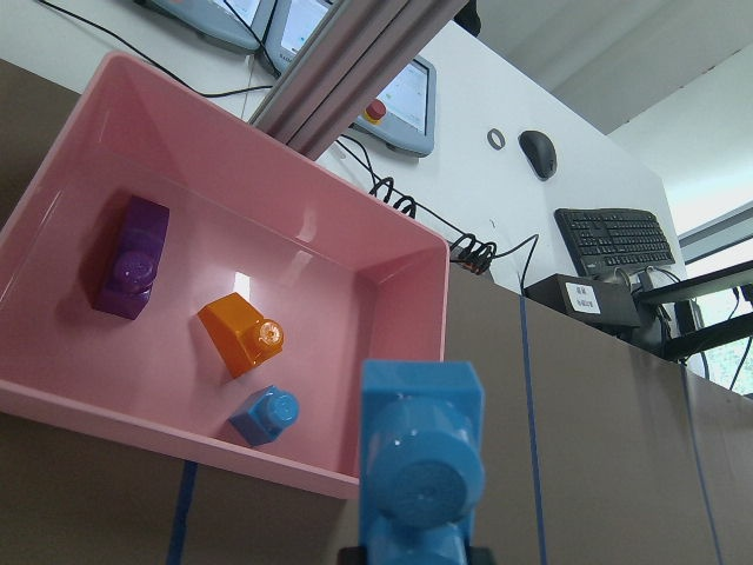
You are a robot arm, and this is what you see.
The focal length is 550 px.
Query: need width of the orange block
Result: 45 mm
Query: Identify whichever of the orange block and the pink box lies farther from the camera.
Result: the pink box
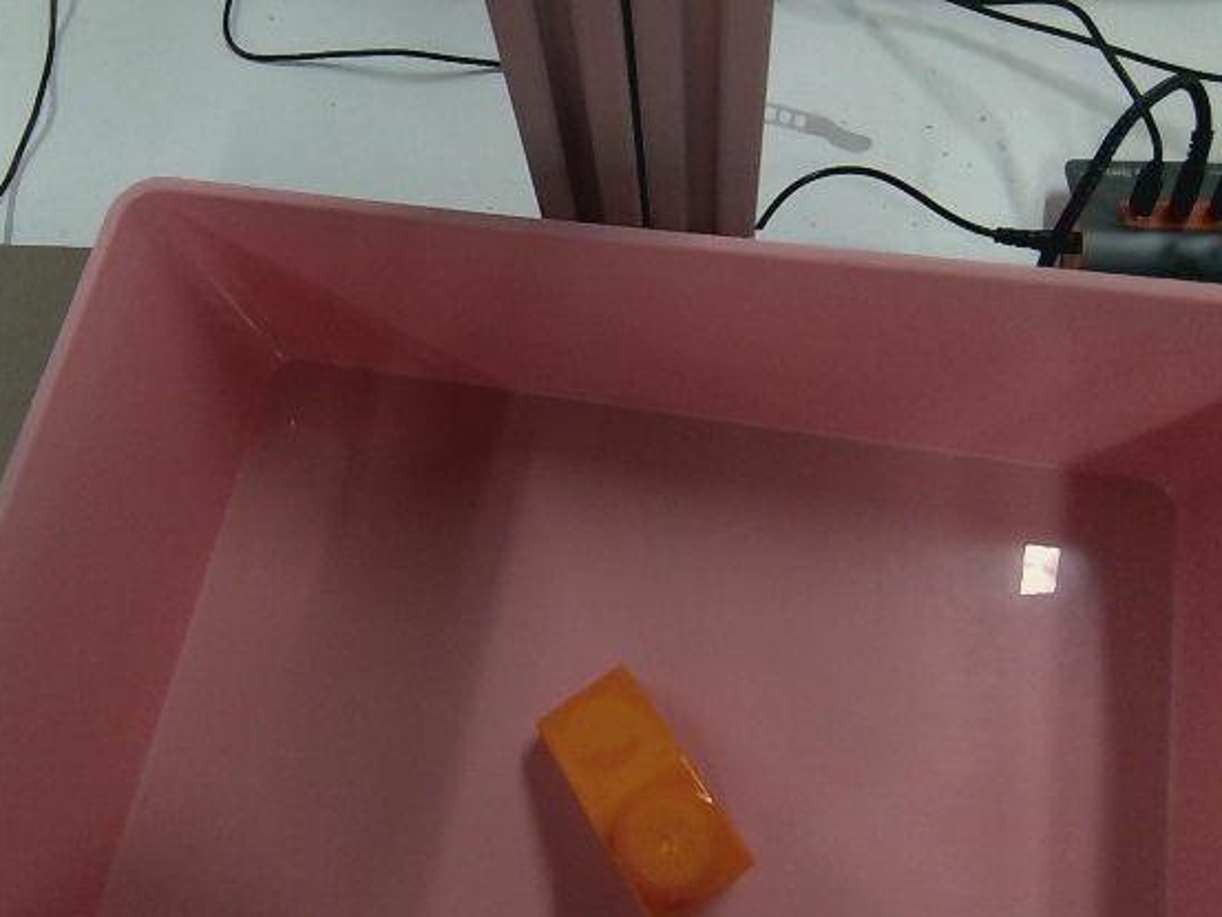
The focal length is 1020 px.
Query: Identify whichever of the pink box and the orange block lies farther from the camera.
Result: the pink box
